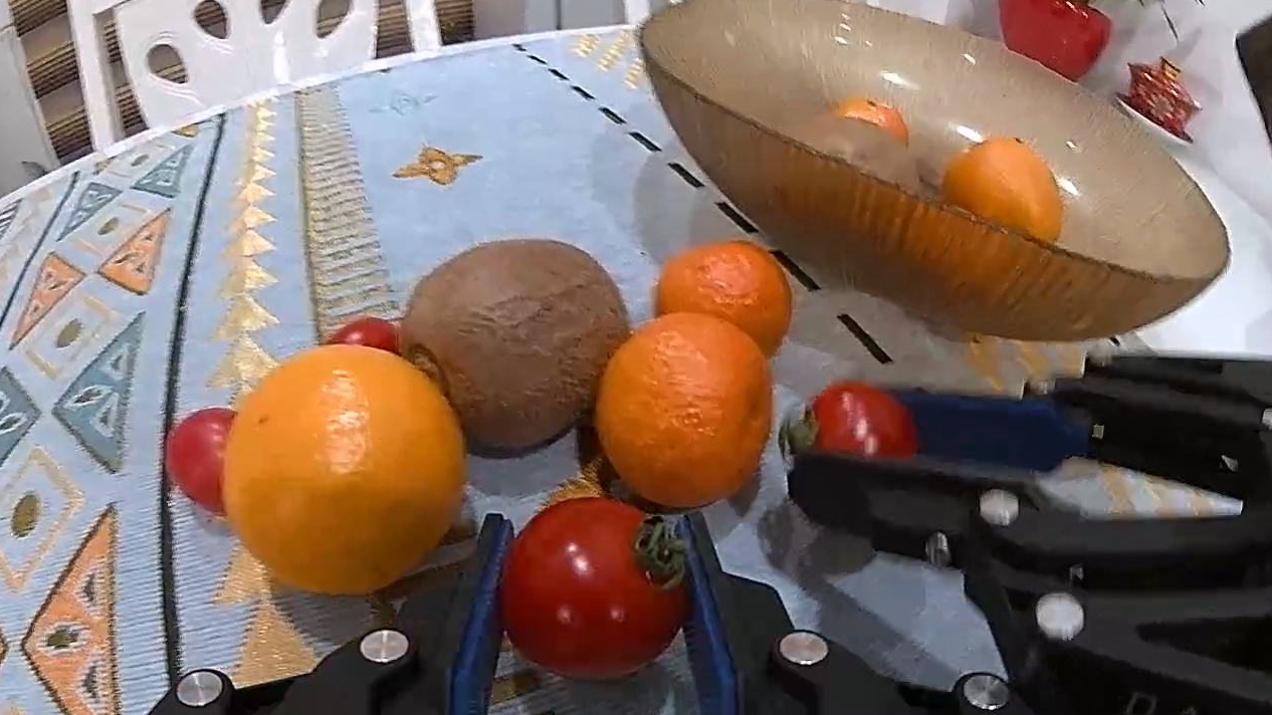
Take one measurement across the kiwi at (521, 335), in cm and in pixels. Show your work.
Actual size ≈ 5.0 cm
Opposite edges: (459, 254), (583, 416)
Apparent size = √((583 − 459)² + (416 − 254)²) = 204 px
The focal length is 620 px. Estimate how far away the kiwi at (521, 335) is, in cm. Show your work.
Distance = focal length × actual size / apparent size = 620 × 5.0 / 204 = 15.2 cm
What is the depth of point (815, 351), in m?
0.197
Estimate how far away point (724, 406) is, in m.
0.132
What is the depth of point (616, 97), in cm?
34.9
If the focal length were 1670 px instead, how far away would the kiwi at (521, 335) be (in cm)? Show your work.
Distance = focal length × actual size / apparent size = 1670 × 5.0 / 204 = 40.9 cm
